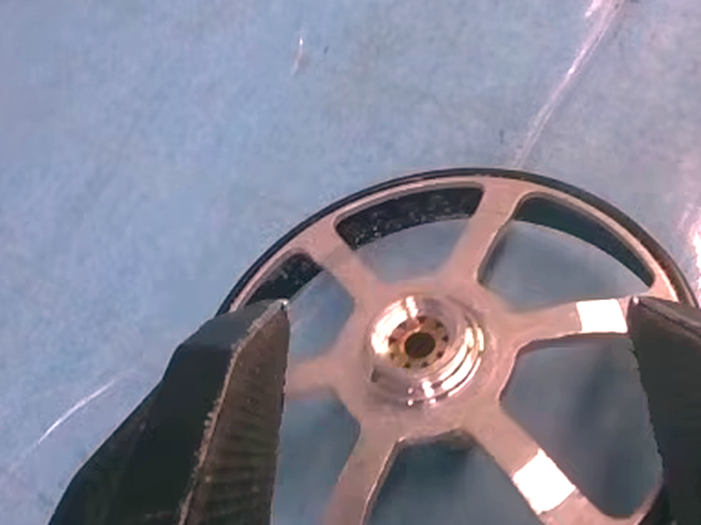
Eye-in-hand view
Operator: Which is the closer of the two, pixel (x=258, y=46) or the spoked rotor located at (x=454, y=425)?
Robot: The spoked rotor located at (x=454, y=425)
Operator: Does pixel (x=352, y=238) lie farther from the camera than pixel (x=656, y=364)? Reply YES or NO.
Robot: YES
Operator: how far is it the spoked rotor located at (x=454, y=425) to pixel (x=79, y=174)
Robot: 0.124m
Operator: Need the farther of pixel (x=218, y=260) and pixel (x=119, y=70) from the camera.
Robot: Pixel (x=119, y=70)
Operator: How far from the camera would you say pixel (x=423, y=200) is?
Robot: 0.149m
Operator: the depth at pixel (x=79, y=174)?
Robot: 0.190m
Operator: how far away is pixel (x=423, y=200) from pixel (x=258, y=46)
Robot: 0.072m
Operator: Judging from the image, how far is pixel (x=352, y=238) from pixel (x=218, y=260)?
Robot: 0.032m
